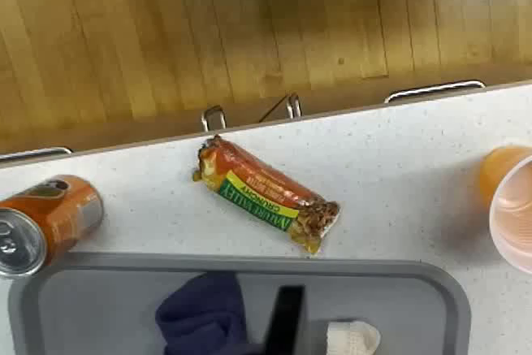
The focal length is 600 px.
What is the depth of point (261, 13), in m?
1.22
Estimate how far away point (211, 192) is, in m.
0.52
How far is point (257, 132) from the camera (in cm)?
50.2
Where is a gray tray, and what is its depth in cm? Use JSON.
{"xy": [88, 338], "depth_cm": 55.1}
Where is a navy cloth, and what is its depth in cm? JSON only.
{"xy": [200, 316], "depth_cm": 52.9}
